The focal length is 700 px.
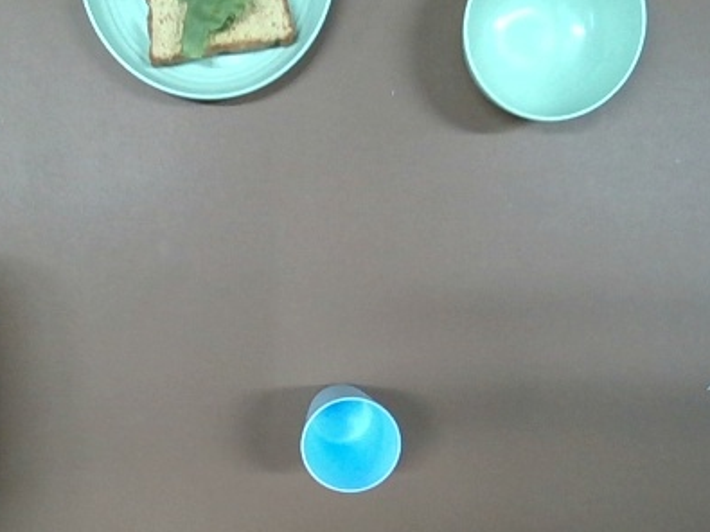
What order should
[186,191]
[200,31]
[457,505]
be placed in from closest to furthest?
[200,31], [186,191], [457,505]

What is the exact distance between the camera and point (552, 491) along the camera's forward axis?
0.642 meters

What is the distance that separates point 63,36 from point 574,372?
520 mm

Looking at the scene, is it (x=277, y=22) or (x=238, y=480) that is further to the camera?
(x=238, y=480)

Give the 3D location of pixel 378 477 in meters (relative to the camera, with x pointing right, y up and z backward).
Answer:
(0.018, -0.166, -0.538)

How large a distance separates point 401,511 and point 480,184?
29.8cm

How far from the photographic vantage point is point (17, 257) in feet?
1.873

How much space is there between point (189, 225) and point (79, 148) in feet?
0.364

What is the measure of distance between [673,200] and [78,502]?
1.920ft

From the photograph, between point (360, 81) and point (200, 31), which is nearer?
point (200, 31)

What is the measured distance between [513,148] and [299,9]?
0.209 meters

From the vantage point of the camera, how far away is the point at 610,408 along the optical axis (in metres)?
0.641

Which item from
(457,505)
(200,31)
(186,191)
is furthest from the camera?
(457,505)

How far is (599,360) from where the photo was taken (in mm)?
636

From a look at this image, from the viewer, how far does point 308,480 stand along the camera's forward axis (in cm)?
61.5

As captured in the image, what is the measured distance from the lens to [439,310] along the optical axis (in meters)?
0.617

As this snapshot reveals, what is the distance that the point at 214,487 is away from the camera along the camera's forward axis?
0.606m

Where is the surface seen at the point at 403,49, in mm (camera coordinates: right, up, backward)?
(37, 175, -597)

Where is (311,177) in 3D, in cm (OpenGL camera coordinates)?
(-3.8, 7.4, -59.6)

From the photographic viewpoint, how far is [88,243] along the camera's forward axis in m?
0.577

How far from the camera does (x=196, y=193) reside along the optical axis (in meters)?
0.585

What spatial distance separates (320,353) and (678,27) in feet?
1.299
